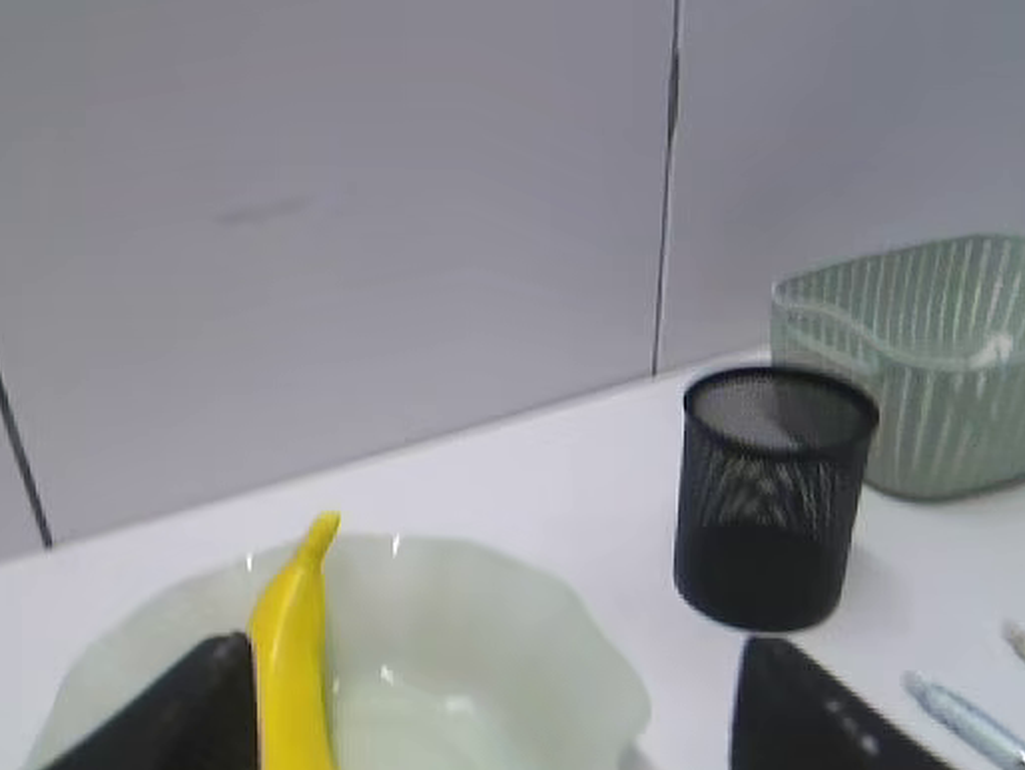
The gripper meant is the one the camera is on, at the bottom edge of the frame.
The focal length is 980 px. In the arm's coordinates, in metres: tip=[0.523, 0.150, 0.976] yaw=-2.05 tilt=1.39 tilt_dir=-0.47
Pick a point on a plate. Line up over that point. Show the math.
Plate: pixel (569, 681)
Going straight down, the gripper lands: below the image
Offset right in the image: about 0.032 m
Offset up in the image: about 0.186 m
Image right, in the arm's axes = (cos(yaw), sin(yaw)) = (cos(-2.05), sin(-2.05)) = (-0.461, -0.887)
Image up, in the arm's axes = (-sin(yaw), cos(yaw)) = (0.887, -0.461)
Move = offset right * image right + offset up * image up = 0.032 * (-0.461, -0.887) + 0.186 * (0.887, -0.461) = (0.150, -0.114) m
New position = tip + move = (0.523, 0.150) + (0.150, -0.114) = (0.673, 0.036) m
Length of the move = sqrt(0.150^2 + (-0.114)^2) = 0.188 m
Lined up already (within 0.02 m)? 0.188 >= 0.02, so no
